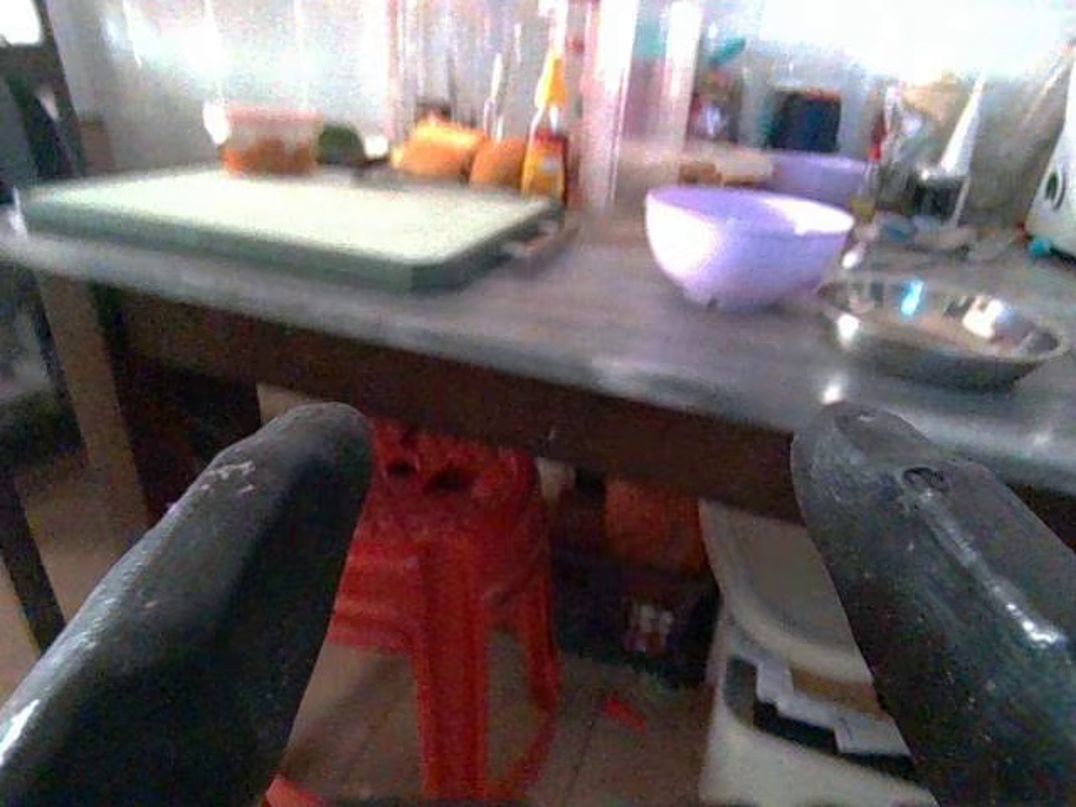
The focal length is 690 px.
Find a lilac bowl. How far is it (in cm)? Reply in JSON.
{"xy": [742, 251], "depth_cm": 43.5}
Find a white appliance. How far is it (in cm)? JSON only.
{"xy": [1051, 217], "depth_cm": 66.2}
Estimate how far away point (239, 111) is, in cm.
65.1
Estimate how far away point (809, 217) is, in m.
0.491
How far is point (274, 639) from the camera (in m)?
0.069
